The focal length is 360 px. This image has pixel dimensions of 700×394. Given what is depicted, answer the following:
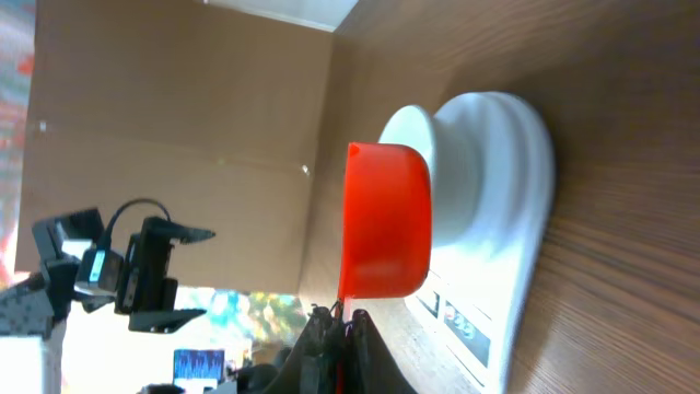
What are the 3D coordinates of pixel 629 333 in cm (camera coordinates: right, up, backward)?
(14.8, -7.2, -18.4)

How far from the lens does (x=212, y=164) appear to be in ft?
3.368

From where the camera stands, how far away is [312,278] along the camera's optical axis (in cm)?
94.3

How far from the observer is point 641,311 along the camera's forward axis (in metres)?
0.180

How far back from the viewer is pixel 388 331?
0.463 metres

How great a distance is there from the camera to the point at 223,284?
1.082 metres

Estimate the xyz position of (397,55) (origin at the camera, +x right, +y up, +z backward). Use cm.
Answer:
(7.8, 21.9, -54.9)

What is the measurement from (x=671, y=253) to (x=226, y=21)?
1088 mm

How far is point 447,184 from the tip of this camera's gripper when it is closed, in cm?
16.3

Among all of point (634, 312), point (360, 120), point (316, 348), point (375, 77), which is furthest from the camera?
point (360, 120)

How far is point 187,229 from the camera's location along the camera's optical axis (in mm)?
452

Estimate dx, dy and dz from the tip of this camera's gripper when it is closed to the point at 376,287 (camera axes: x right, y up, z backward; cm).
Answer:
(0.8, 1.0, -0.1)

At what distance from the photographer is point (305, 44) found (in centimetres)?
104.7

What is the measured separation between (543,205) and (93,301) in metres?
0.512

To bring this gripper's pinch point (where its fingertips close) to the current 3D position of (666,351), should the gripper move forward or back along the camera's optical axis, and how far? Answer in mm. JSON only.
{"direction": "forward", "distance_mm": 73}

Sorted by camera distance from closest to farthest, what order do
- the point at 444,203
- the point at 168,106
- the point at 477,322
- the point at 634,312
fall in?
the point at 634,312
the point at 444,203
the point at 477,322
the point at 168,106

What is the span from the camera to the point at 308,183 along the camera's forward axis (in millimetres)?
1099

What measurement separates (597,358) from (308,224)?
902 millimetres

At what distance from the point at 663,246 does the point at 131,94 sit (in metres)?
1.110

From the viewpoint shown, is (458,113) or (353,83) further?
(353,83)

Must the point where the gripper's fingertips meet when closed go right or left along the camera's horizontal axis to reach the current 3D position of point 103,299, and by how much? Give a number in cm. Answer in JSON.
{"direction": "left", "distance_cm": 30.3}

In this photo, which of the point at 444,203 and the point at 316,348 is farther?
the point at 444,203

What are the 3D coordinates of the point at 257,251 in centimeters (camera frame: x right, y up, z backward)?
(-27.5, -16.8, -109.1)

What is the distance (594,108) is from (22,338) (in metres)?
0.636

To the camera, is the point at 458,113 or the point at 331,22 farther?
the point at 331,22

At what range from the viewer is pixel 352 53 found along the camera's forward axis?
0.816m

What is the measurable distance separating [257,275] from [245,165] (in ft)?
1.116
